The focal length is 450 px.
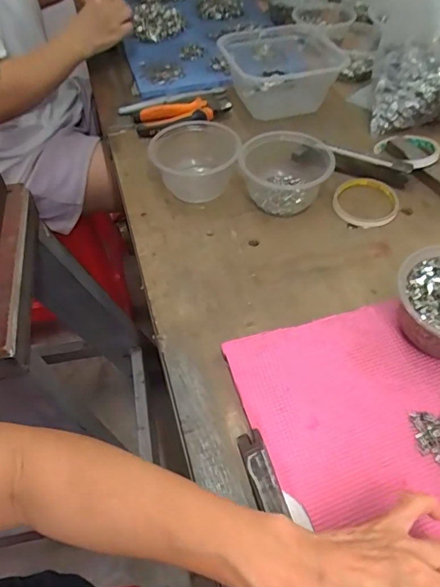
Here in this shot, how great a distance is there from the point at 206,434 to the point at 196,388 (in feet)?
0.154

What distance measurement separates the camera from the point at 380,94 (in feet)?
2.252

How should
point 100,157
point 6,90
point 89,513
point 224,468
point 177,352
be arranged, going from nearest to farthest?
1. point 89,513
2. point 224,468
3. point 177,352
4. point 6,90
5. point 100,157

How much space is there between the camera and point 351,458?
0.381 meters

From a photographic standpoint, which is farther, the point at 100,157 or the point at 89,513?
the point at 100,157

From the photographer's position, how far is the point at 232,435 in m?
0.403

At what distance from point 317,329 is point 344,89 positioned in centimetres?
50.0

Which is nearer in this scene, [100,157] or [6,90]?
[6,90]

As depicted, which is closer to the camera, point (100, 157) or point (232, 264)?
point (232, 264)

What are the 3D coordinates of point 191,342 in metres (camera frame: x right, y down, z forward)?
(-0.030, 0.050, 0.469)

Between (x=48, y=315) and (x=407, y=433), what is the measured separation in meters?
1.045

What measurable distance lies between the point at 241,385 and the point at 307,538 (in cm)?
15.5

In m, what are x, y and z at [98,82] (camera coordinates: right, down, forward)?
(-0.203, -0.350, 0.755)

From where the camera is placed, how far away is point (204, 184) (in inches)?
23.38

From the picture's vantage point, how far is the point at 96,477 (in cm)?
31.7

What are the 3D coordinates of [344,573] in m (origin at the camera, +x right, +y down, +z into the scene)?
(0.074, 0.166, 0.270)

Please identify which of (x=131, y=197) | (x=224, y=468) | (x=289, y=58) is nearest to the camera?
(x=224, y=468)

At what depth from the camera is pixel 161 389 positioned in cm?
112.7

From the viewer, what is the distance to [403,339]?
1.476 feet

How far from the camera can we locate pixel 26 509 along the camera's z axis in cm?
31.6

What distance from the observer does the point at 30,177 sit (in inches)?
34.58

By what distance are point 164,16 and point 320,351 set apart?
0.792 metres

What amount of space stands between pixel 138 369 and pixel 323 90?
688 mm
